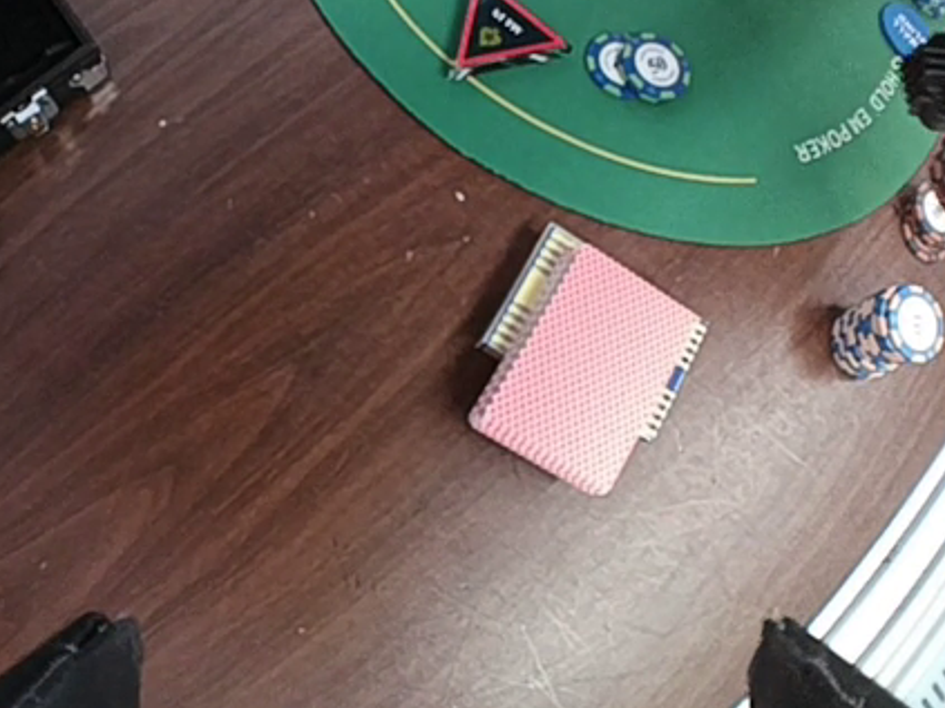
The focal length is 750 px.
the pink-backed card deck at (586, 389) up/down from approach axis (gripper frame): 8.2 cm down.
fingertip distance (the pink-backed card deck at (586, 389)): 22.7 cm.
